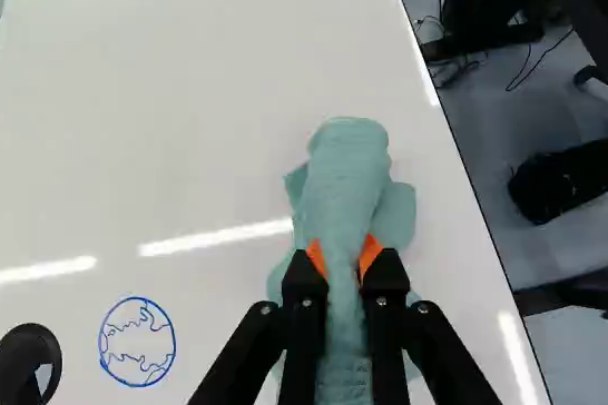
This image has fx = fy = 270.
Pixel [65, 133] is 0.0 cm above the work surface.
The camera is 28.8 cm above the work surface.
